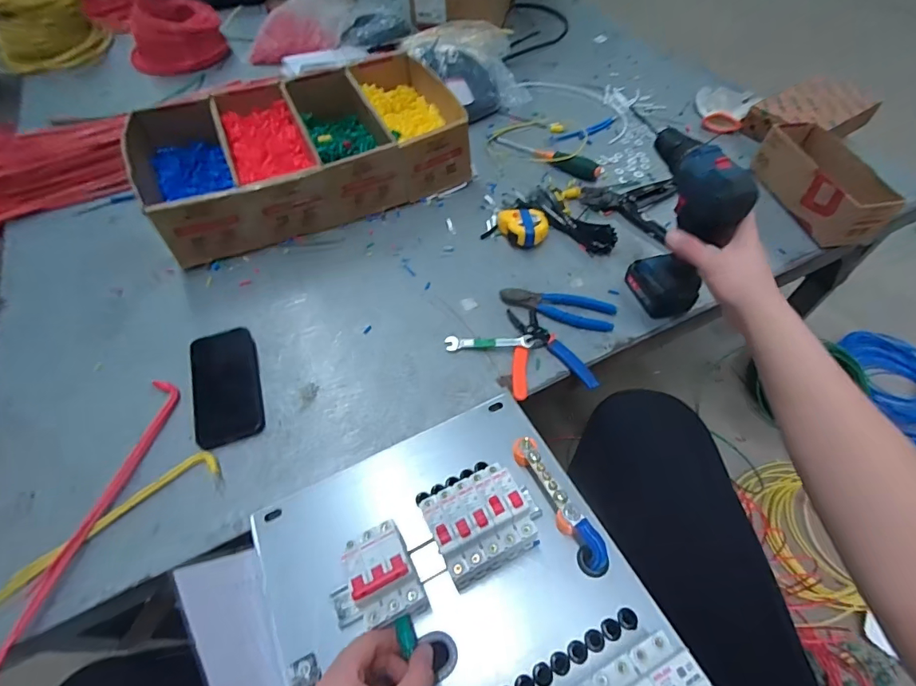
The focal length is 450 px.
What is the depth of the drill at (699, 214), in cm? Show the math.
Edges: (709, 143), (670, 317)
Physical size across the line of sight ≈ 23.5 cm
Size in pixels = √((709 - 670)² + (317 - 143)²) = 178 px
Depth = focal length · physical size / size in pixels = 450 · 23.5 / 178 = 59.4 cm
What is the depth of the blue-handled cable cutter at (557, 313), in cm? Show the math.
Edges: (499, 293), (615, 315)
Physical size across the line of sight ≈ 17.1 cm
Size in pixels = √((615 - 499)² + (315 - 293)²) = 118 px
Depth = focal length · physical size / size in pixels = 450 · 17.1 / 118 = 65.2 cm
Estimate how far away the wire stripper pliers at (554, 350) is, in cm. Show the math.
Edges: (509, 309), (590, 389)
Physical size across the line of sight ≈ 15.3 cm
Size in pixels = √((590 - 509)² + (389 - 309)²) = 114 px
Depth = focal length · physical size / size in pixels = 450 · 15.3 / 114 = 60.4 cm
